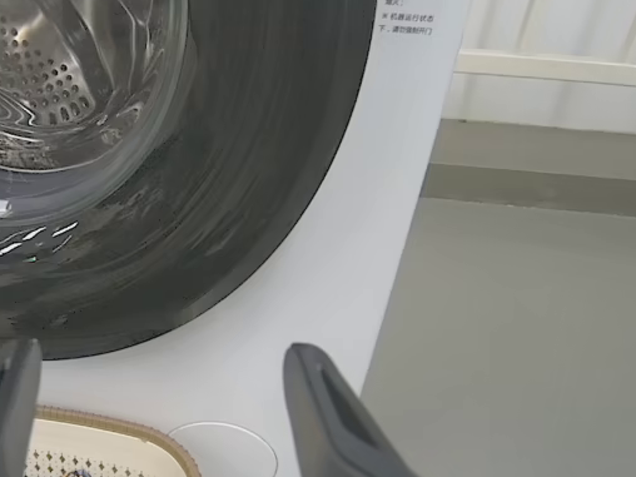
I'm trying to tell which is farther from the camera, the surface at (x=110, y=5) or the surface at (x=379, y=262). The surface at (x=379, y=262)
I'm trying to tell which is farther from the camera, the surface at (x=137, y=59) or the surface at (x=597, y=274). The surface at (x=597, y=274)
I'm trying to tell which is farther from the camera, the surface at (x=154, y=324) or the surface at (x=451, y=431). The surface at (x=451, y=431)
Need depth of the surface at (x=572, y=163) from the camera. 124.6 centimeters
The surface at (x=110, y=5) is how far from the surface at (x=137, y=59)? 3.7 centimeters
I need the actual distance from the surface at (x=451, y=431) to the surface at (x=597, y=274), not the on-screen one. 45.2 centimeters
